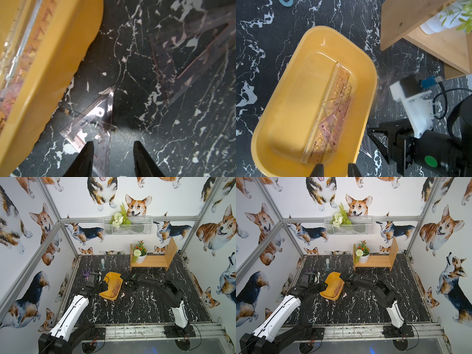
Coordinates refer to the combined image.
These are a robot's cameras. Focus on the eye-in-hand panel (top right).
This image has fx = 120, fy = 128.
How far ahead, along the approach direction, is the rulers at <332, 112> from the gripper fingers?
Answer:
The rulers at <332, 112> are 16.0 centimeters ahead.
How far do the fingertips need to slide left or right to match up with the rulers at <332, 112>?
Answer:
I'd say 0.9 centimeters to the left.
